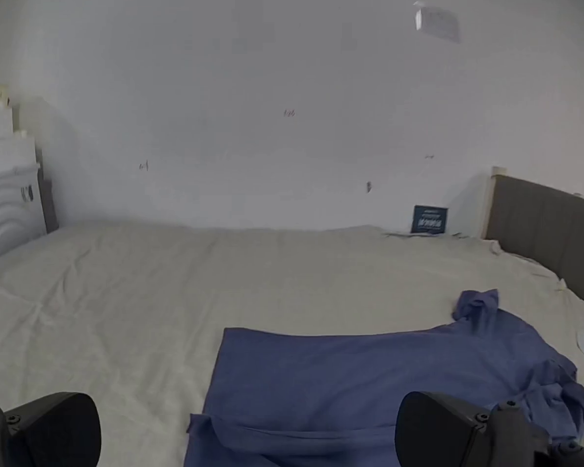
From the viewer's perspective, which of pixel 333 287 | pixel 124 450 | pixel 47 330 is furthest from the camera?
pixel 333 287

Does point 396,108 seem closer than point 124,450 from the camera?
No

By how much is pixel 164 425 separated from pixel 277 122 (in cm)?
105.8

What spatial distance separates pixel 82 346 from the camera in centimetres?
35.5

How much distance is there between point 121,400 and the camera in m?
0.277

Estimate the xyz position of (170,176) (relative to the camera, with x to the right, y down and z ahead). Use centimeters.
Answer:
(-52.2, -25.9, 111.8)

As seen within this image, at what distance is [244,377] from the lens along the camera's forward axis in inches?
13.99

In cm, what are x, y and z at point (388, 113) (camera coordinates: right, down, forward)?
(40.8, -49.5, 105.1)

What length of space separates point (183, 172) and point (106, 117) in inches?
19.22

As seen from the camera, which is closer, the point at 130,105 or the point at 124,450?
the point at 124,450

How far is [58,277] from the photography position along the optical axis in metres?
0.565

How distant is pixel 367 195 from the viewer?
45.16 inches

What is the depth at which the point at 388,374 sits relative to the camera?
37.3 cm

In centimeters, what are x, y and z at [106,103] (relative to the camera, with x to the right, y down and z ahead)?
(-82.9, -63.4, 101.0)

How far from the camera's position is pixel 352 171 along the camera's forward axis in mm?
1120

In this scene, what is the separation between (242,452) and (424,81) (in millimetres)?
1330

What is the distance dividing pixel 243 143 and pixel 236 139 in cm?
3.5

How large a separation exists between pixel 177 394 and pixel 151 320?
194 millimetres

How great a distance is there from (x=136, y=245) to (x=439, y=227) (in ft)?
4.102

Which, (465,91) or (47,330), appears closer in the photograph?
(47,330)

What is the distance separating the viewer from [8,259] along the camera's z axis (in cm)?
62.4

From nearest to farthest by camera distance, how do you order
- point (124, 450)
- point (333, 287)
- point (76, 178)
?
point (124, 450) → point (333, 287) → point (76, 178)

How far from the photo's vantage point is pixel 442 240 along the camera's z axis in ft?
3.390
